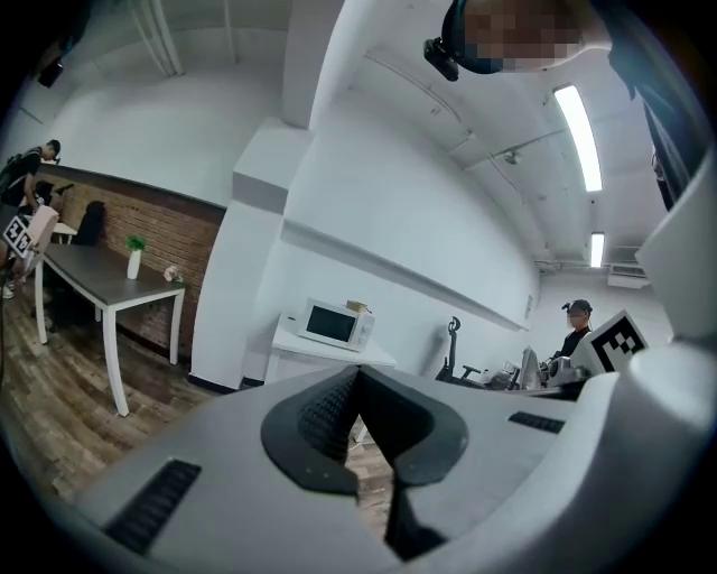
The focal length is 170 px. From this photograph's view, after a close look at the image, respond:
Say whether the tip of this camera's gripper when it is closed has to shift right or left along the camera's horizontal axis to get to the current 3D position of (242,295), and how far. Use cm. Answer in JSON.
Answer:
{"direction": "left", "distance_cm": 80.9}

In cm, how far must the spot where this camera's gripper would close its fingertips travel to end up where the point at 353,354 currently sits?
94.6

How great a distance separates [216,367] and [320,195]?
5.131ft

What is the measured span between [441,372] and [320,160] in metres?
2.469

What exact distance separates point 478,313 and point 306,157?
293.2 centimetres

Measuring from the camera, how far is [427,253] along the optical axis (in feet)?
5.357

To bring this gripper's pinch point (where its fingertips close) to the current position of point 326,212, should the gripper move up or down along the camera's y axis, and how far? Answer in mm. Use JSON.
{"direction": "up", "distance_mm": 616}

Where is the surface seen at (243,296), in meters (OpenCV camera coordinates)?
(-0.794, 0.088, 1.050)

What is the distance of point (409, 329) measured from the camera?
179.8 centimetres

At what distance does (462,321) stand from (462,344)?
0.379m

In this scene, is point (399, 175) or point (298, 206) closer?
point (298, 206)

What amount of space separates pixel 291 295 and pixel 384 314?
0.905 metres

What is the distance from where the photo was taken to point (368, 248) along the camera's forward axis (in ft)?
4.587

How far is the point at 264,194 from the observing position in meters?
0.978

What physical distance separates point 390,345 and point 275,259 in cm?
140.2

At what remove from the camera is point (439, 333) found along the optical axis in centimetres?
199.1

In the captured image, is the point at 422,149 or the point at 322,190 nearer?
the point at 322,190

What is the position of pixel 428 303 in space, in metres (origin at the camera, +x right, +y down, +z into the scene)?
(0.827, 0.224, 1.873)

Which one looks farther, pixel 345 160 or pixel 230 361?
pixel 345 160

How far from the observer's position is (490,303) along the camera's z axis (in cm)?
215.8

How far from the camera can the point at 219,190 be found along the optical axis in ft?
3.217

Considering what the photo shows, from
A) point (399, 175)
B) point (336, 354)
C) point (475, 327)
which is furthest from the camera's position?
point (475, 327)

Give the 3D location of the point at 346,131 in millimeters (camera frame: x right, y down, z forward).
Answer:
(-99, -1409, 1247)

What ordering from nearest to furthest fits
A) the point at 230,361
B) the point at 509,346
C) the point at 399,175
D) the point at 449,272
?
the point at 230,361 → the point at 399,175 → the point at 449,272 → the point at 509,346

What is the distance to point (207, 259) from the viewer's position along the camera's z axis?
1.101 m

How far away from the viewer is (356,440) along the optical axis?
40.98 inches

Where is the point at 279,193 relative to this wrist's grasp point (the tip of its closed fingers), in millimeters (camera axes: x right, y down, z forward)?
(-523, -654, 872)
